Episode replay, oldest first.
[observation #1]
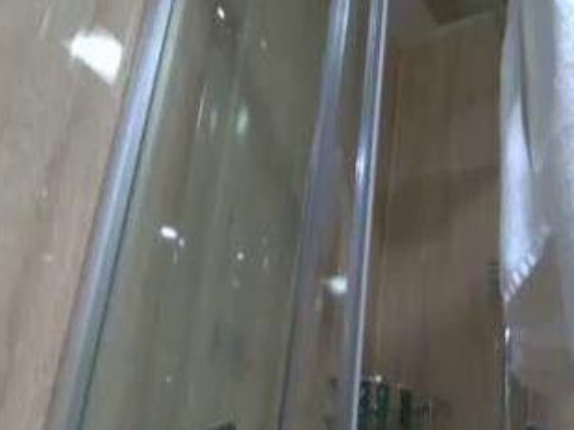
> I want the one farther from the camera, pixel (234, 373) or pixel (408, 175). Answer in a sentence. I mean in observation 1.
Of pixel (234, 373) and pixel (408, 175), the more remote from the camera is pixel (408, 175).
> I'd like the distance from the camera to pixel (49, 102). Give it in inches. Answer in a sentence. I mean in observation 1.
The z-distance from the camera to pixel (49, 102) is 36.5 inches.
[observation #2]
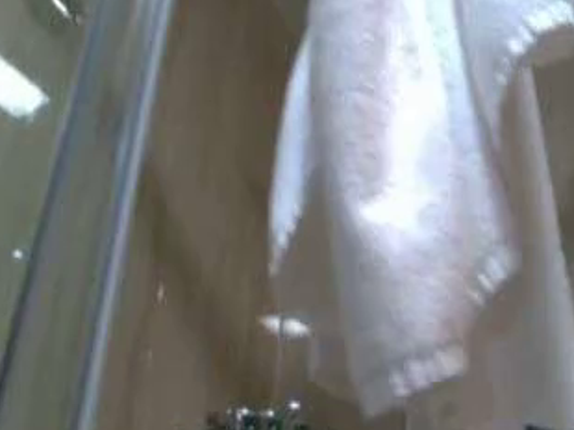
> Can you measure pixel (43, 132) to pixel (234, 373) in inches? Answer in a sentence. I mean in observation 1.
As the crow flies, pixel (43, 132) to pixel (234, 373) is 15.8 inches.
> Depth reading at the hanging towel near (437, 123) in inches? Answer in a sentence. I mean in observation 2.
Looking through the camera, the hanging towel near (437, 123) is about 16.1 inches away.
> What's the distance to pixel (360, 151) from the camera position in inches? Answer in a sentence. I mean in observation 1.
Seen from the camera, pixel (360, 151) lies at a depth of 29.4 inches.
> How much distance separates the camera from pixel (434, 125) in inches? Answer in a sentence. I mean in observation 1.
From the lens, pixel (434, 125) is about 67.9 inches away.
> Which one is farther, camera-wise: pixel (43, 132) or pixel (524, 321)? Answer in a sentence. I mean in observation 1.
Out of pixel (43, 132) and pixel (524, 321), the one further from the camera is pixel (43, 132).
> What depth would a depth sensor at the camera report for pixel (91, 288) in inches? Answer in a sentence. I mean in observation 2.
The range from the camera to pixel (91, 288) is 21.1 inches.
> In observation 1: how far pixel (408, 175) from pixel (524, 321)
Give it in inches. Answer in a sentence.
distance from pixel (408, 175) to pixel (524, 321) is roughly 44.9 inches
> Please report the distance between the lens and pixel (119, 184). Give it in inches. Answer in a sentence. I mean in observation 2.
The estimated depth of pixel (119, 184) from the camera is 22.5 inches.
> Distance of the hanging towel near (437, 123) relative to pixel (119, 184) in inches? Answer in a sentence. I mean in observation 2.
Pixel (119, 184) and the hanging towel near (437, 123) sit about 11.9 inches from each other.
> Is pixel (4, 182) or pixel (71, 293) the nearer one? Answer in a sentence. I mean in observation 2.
Of pixel (4, 182) and pixel (71, 293), the one in front from the camera's view is pixel (71, 293).
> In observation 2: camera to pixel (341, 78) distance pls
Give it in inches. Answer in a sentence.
Pixel (341, 78) is at a depth of 15.8 inches.
